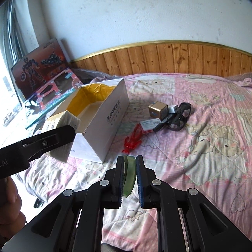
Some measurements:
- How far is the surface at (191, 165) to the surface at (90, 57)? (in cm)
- 90.6cm.
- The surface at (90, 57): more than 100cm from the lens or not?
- Nope.
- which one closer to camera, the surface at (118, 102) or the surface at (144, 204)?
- The surface at (144, 204).
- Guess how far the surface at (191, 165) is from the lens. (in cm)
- 25.6cm.
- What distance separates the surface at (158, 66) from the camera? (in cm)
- 66.7cm.
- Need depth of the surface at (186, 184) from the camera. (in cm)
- 22.5cm.
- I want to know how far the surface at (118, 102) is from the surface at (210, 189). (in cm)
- 38.6cm.
